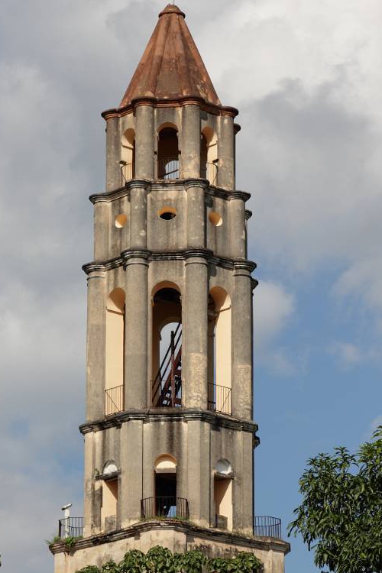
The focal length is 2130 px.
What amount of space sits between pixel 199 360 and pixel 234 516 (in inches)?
182

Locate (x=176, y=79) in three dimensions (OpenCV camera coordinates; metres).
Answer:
(-0.45, -6.54, 67.38)

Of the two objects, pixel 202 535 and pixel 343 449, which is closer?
pixel 343 449

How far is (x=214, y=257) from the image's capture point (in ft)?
211

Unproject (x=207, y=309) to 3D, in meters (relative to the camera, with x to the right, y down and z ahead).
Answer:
(0.49, 0.69, 63.60)

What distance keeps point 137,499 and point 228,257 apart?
8472 millimetres

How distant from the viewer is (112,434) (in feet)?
205

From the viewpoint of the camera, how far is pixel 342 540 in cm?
5002

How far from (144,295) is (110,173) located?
517 cm

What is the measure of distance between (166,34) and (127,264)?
9109mm

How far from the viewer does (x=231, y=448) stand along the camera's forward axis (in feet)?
205

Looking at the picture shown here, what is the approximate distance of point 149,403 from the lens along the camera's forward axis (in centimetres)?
6234

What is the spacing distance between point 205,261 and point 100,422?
5747 mm

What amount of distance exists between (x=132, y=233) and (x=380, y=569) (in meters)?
17.8

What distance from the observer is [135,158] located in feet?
216

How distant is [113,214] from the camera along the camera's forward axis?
6556 cm

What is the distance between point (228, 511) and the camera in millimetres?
62207

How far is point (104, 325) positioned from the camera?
64.3m

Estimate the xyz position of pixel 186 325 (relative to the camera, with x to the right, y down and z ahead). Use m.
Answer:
(-0.15, 1.16, 62.78)

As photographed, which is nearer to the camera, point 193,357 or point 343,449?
point 343,449
